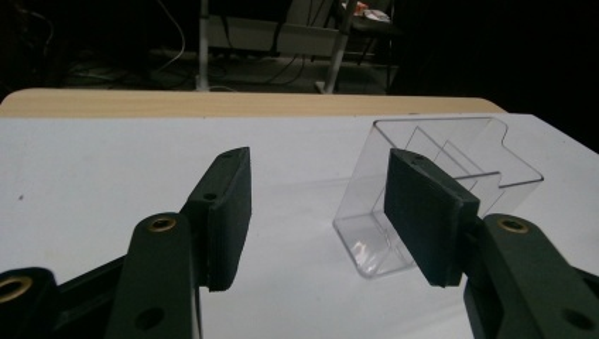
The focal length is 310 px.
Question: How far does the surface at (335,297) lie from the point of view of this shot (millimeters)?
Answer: around 213mm

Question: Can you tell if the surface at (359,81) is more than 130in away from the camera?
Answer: no

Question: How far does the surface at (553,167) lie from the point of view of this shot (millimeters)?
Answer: around 429mm

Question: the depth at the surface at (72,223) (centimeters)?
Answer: around 21.5cm

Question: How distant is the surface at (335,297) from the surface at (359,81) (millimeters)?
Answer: around 2094mm

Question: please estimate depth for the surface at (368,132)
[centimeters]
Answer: around 39.8cm

